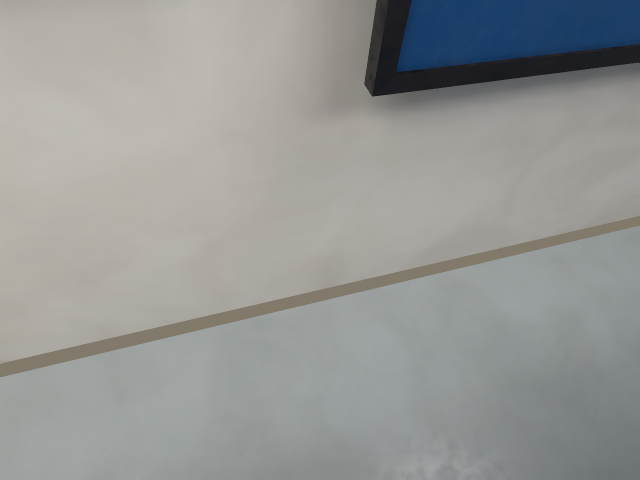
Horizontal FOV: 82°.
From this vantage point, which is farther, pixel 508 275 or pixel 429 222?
pixel 508 275

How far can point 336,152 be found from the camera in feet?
3.018

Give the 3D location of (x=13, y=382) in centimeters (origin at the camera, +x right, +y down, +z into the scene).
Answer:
(-101.4, 47.1, 122.5)

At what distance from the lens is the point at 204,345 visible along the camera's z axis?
1326mm

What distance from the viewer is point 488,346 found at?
1370 millimetres

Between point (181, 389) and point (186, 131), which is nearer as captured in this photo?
point (186, 131)

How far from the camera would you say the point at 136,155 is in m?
0.771

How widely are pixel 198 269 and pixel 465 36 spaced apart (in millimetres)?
923

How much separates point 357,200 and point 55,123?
73.3cm

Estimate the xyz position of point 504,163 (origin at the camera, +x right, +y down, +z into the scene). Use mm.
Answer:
(574, -238, 1151)

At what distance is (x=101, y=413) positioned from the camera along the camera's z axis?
3.875ft

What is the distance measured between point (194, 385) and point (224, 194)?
705mm

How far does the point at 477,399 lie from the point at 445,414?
129 millimetres

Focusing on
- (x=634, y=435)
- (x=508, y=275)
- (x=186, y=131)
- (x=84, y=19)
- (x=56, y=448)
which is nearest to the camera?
(x=84, y=19)

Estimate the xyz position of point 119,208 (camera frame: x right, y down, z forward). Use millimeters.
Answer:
(-471, -74, 870)

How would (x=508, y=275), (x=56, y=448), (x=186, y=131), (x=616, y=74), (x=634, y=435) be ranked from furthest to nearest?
(x=508, y=275), (x=634, y=435), (x=56, y=448), (x=616, y=74), (x=186, y=131)

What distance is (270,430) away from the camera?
117.3cm

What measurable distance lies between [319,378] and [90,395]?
753 millimetres

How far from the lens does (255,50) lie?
669 mm

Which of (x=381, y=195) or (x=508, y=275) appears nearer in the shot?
(x=381, y=195)

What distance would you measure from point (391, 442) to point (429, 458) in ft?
0.399

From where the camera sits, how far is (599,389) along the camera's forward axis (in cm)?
129.5

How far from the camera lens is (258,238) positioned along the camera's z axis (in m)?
1.107
